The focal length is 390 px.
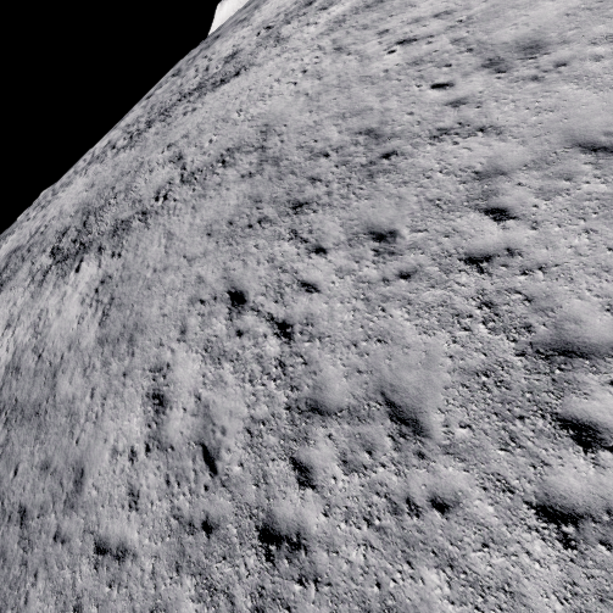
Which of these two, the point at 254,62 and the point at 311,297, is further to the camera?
the point at 254,62

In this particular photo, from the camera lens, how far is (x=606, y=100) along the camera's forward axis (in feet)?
23.3

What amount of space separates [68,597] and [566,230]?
11.3 metres

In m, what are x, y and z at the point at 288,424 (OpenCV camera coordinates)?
(-0.32, 2.19, 7.11)

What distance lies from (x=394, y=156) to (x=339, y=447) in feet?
24.1

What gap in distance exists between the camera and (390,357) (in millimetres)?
6690

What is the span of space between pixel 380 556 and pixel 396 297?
4.31m

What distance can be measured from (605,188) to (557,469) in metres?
4.67

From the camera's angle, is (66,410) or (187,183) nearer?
(66,410)

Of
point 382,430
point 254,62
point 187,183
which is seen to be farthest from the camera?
point 254,62

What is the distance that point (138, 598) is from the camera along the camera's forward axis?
6699 millimetres

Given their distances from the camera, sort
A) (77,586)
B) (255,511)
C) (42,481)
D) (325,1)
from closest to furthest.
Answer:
(255,511) → (77,586) → (42,481) → (325,1)

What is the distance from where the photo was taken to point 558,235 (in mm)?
6166

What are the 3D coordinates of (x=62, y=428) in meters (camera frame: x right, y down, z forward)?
(-6.85, 3.49, 11.45)

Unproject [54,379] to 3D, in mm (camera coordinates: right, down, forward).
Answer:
(-8413, 2508, 13716)

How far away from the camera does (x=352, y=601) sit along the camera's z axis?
16.0 ft

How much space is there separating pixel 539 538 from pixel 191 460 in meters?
6.28

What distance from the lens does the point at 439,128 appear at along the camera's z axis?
9506 mm

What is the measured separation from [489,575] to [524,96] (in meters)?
9.11

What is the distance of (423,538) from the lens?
15.9 ft

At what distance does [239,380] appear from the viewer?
335 inches

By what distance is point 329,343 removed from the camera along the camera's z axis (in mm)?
7669

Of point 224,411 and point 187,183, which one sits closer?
point 224,411
